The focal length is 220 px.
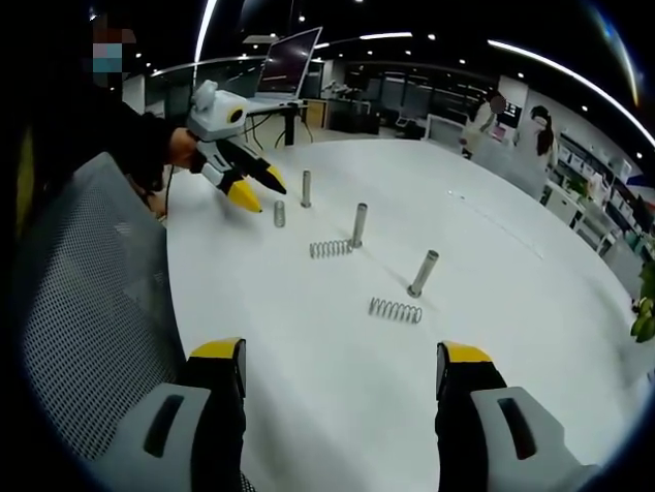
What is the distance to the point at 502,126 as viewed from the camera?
200.2 cm

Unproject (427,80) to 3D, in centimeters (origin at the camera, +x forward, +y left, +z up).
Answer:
(363.5, -228.2, 393.3)

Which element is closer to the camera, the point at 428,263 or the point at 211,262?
the point at 428,263

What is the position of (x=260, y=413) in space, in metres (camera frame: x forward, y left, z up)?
(0.124, 0.052, -0.127)

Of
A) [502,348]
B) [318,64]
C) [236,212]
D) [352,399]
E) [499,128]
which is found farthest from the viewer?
[318,64]

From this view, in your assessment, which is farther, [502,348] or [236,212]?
[236,212]

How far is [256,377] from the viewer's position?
0.483 ft

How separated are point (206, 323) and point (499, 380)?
8.85 inches

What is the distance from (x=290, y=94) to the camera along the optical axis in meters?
0.500

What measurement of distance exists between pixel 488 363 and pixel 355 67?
636.2 centimetres

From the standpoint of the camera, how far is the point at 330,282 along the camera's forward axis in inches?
9.19

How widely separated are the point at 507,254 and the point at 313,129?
5.169 m

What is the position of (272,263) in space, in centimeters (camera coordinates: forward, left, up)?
(25.0, 6.5, -2.0)

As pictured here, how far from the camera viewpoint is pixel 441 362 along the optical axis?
78mm

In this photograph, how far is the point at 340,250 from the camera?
275mm

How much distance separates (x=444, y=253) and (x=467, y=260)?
4.0cm

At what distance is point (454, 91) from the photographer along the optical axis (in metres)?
3.377

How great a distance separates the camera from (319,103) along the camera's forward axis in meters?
4.340

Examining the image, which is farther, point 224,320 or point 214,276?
point 214,276

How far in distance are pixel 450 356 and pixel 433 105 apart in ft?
18.389

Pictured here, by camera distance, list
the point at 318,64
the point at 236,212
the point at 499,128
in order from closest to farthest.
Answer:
the point at 236,212, the point at 499,128, the point at 318,64

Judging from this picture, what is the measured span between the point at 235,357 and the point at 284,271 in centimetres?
16.9

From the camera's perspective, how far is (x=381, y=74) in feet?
13.635
